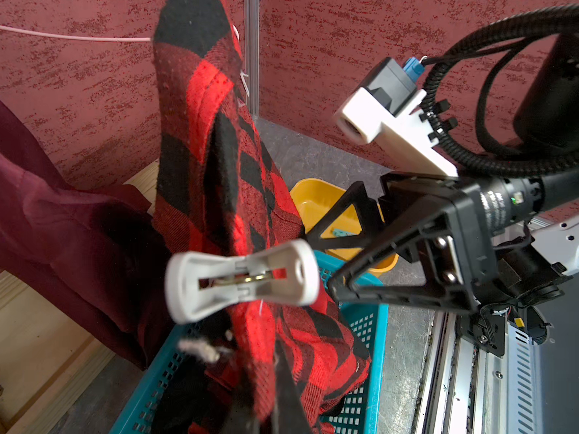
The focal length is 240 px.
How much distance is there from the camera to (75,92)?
0.40 m

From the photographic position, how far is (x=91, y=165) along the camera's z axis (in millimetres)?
477

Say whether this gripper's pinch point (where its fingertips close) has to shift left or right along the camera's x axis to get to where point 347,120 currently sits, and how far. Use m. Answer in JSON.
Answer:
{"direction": "right", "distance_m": 0.050}

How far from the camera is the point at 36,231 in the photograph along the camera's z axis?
0.375 ft

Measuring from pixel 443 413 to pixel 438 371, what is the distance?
55 mm

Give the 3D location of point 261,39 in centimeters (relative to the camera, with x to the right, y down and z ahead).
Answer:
(-9.2, -51.5, 74.3)

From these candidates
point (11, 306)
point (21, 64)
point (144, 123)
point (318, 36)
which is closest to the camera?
point (21, 64)

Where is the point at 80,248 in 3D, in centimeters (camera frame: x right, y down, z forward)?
(-13.1, 1.8, 13.9)

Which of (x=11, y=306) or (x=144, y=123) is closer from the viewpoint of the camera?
(x=11, y=306)

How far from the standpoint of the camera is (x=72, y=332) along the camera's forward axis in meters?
0.37

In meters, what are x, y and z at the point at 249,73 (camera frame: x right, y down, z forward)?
(-0.138, -0.450, 0.805)

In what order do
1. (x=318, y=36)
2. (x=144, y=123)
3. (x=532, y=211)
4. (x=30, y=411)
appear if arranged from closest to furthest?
(x=532, y=211) < (x=30, y=411) < (x=144, y=123) < (x=318, y=36)

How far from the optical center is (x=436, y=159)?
0.17 metres

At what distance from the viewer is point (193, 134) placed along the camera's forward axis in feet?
0.24

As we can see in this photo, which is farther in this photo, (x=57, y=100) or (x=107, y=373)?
(x=57, y=100)

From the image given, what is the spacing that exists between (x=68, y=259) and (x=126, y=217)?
0.04m

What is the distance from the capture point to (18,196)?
0.10 metres

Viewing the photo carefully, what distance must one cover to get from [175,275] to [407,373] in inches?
18.79

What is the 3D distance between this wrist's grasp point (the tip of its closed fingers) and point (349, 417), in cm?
29.5

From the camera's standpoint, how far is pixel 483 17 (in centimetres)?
51.6

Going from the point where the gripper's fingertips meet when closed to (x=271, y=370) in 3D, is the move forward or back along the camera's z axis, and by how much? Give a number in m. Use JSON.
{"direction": "back", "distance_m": 0.023}

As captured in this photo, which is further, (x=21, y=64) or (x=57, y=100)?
(x=57, y=100)

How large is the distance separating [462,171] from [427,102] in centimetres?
5.3

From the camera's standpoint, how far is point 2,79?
0.31 m

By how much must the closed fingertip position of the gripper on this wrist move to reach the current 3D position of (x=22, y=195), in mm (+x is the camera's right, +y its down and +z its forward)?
(-111, -59, 3)

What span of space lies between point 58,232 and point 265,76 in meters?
0.82

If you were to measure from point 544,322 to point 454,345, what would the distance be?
18.5 centimetres
